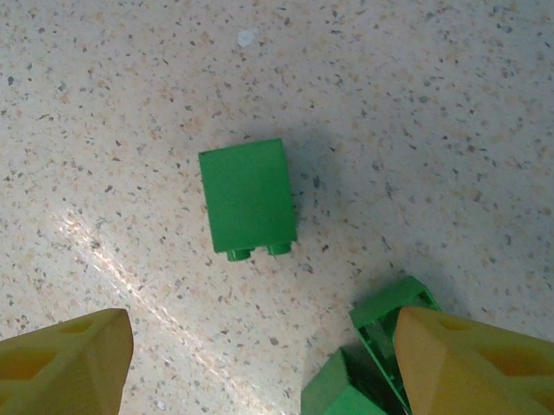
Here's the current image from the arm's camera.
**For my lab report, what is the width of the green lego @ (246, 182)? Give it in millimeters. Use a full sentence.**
The true width of the green lego @ (246, 182) is 31 millimeters.

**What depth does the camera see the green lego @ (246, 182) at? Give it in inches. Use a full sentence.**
The green lego @ (246, 182) has a depth from the camera of 5.5 inches.

